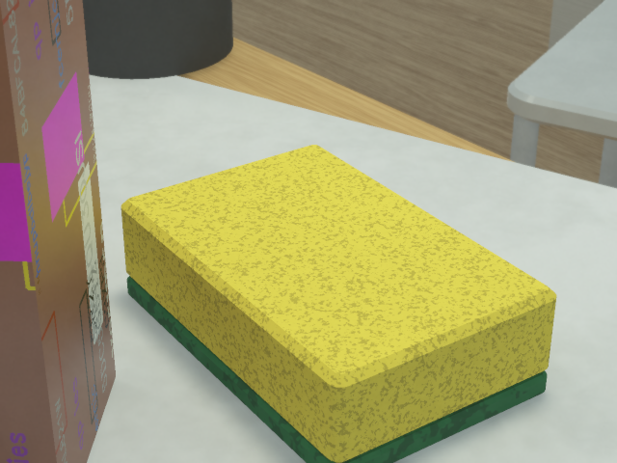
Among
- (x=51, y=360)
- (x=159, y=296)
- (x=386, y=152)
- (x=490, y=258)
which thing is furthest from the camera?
(x=386, y=152)

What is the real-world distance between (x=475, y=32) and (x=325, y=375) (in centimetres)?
262.7

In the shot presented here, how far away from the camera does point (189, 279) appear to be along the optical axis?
1.014 feet

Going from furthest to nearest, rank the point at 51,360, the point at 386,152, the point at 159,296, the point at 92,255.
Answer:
the point at 386,152 > the point at 159,296 > the point at 92,255 > the point at 51,360

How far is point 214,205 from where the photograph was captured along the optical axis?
33.1cm

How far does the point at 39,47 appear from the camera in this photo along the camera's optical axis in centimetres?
23.2

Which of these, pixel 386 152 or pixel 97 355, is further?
pixel 386 152

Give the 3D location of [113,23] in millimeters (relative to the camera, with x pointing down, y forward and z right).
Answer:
(-81, 478, -76)

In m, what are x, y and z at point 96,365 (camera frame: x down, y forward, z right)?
(0.032, 0.290, -0.050)

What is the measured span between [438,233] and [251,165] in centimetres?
6.4

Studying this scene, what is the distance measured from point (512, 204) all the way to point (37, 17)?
0.21 metres

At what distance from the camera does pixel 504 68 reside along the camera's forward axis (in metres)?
2.63

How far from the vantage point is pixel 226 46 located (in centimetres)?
50.9

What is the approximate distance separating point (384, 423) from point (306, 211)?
0.241 feet

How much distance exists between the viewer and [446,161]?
425 mm

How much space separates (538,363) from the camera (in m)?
0.30

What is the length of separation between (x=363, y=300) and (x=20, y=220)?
0.09m

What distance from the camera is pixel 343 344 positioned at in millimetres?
273

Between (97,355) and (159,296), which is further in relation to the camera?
(159,296)

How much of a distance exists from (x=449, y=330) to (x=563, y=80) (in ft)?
3.67

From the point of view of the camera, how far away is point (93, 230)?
283 mm

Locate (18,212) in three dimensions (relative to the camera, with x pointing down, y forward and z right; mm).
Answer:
(-3, 227, -54)
